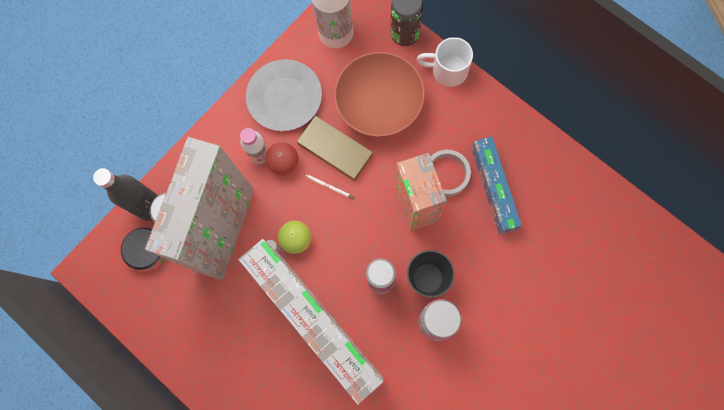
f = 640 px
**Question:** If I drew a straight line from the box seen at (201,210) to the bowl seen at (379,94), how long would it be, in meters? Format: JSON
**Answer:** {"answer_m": 0.49}

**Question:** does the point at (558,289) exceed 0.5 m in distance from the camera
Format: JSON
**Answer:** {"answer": true}

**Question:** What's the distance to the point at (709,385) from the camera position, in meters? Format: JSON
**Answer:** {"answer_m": 1.21}

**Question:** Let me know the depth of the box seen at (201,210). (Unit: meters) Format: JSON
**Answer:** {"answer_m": 1.06}

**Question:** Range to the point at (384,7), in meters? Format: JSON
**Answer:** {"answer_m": 1.41}

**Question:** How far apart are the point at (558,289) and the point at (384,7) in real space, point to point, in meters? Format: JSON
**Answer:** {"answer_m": 0.70}

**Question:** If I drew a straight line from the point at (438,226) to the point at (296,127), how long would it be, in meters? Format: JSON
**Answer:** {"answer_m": 0.36}

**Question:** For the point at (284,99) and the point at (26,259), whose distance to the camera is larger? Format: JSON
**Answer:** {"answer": "point at (26,259)"}

